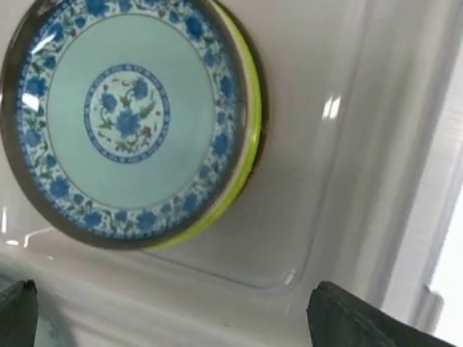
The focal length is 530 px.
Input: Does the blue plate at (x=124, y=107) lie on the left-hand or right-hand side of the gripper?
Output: left
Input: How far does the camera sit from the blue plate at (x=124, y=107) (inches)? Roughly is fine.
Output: 11 in
